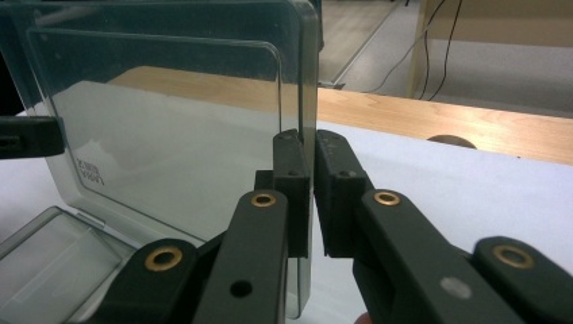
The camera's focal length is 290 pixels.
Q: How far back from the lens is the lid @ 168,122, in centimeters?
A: ~16.5 cm.
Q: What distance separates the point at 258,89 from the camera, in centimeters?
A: ~12.2 cm.
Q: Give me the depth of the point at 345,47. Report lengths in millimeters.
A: ~2098 mm.
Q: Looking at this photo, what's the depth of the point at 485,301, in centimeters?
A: ~4.5 cm.
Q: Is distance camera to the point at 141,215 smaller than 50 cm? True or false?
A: True.
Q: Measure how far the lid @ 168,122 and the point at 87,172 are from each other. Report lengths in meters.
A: ~0.091 m.
